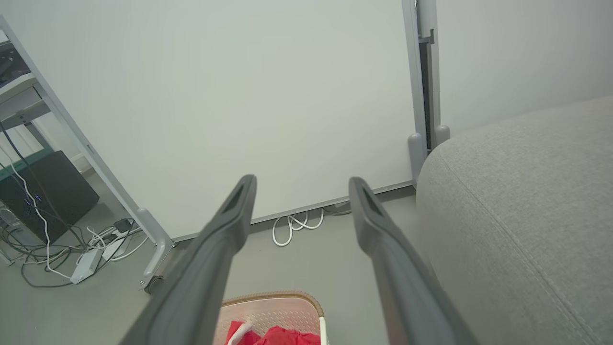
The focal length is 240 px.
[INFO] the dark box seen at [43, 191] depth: 136.1 centimeters
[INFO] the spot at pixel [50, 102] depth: 64.0 centimeters
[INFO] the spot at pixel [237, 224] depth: 8.0 centimeters
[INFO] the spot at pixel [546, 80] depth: 60.7 centimeters
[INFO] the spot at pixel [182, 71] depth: 60.3 centimeters
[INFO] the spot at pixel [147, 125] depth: 67.6 centimeters
